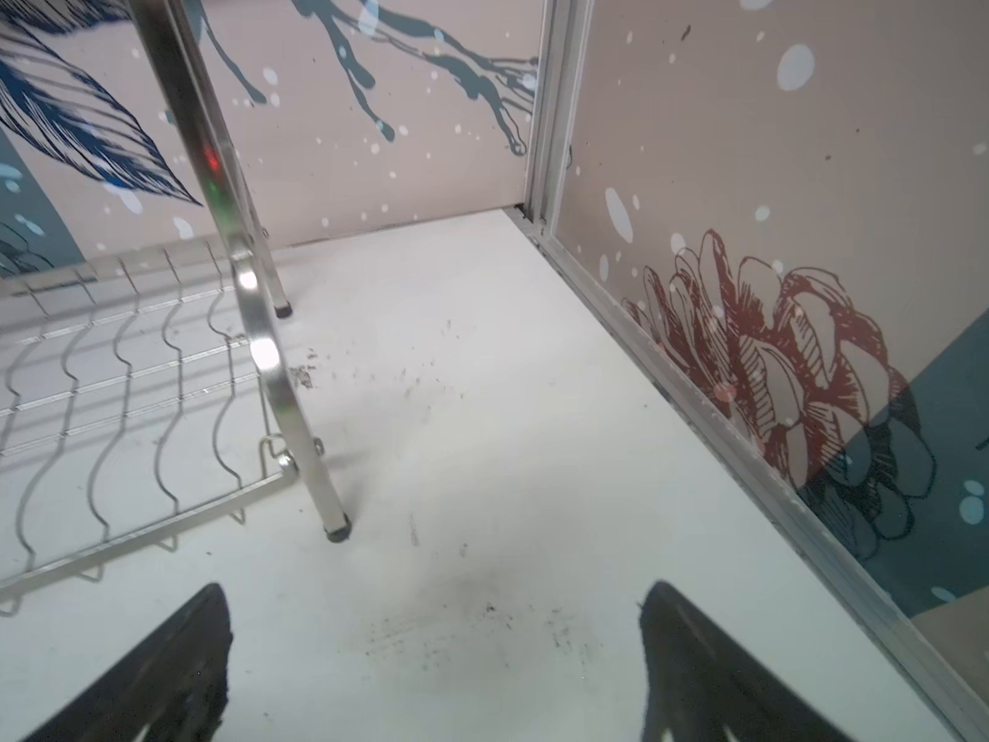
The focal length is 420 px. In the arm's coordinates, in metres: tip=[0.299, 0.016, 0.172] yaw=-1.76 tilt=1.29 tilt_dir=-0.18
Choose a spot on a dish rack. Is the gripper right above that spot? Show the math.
Dish rack: at (79, 408)
Where the gripper would land: (445, 730)
Gap right in the image: about -0.297 m
Gap up in the image: about 0.195 m
Image right, in the arm's axes = (cos(yaw), sin(yaw)) = (cos(-1.76), sin(-1.76)) = (-0.188, -0.982)
Image up, in the arm's axes = (-sin(yaw), cos(yaw)) = (0.982, -0.188)
Move = gap right * image right + gap up * image up = -0.297 * (-0.188, -0.982) + 0.195 * (0.982, -0.188) = (0.247, 0.255) m
New position = tip + move = (0.299, 0.016) + (0.247, 0.255) = (0.546, 0.271) m
Length of the move = sqrt(0.247^2 + 0.255^2) = 0.355 m
Lined up (within 0.02 m)? 0.355 >= 0.02, so no
